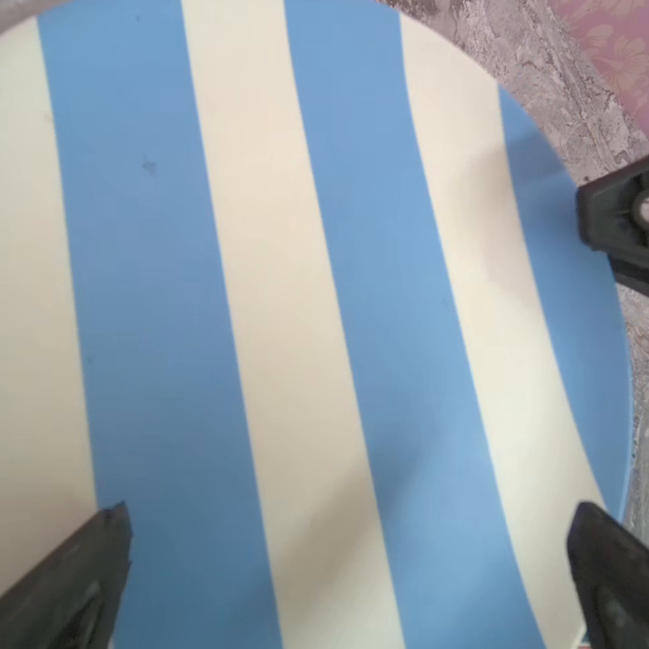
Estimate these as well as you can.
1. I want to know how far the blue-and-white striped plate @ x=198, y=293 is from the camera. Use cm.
11.2
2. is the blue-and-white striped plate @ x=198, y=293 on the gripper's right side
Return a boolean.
false
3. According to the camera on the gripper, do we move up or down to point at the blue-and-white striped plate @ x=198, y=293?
up
